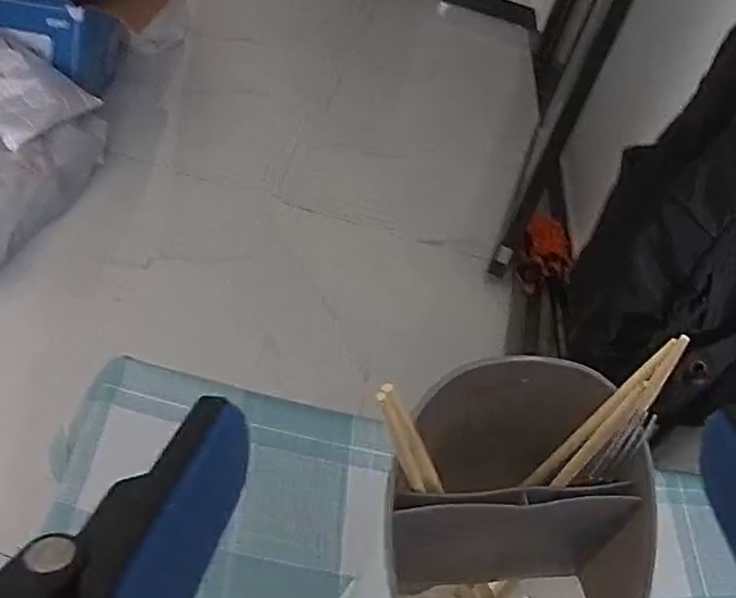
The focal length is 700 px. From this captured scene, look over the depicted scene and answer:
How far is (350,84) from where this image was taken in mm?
1662

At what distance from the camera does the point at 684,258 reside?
0.518 m

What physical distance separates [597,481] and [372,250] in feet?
3.226

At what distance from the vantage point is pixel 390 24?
2007 mm

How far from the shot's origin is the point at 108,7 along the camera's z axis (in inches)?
43.95

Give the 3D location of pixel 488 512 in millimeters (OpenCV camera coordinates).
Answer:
(42, 78, 243)

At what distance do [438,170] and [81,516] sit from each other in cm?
123.6

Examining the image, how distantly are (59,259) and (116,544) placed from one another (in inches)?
40.96

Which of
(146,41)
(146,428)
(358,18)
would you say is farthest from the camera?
(358,18)

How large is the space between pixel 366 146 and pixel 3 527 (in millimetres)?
1054

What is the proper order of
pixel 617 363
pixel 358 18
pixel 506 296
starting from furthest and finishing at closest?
pixel 358 18 → pixel 506 296 → pixel 617 363

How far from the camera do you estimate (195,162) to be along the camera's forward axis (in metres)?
1.278

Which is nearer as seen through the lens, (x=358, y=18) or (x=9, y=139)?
(x=9, y=139)

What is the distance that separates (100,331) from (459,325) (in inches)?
22.26

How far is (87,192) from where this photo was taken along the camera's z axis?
113.9 centimetres

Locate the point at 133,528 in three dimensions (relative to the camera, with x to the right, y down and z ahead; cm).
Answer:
(-3.1, 3.0, 8.4)

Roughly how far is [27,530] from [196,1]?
1533 millimetres

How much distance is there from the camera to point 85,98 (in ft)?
3.683

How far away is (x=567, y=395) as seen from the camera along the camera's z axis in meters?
0.260

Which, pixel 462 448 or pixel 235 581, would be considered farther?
pixel 235 581

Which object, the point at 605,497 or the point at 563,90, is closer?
the point at 605,497

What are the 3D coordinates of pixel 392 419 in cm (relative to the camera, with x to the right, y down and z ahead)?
(0.7, 3.8, 22.1)

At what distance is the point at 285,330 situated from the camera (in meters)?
1.042
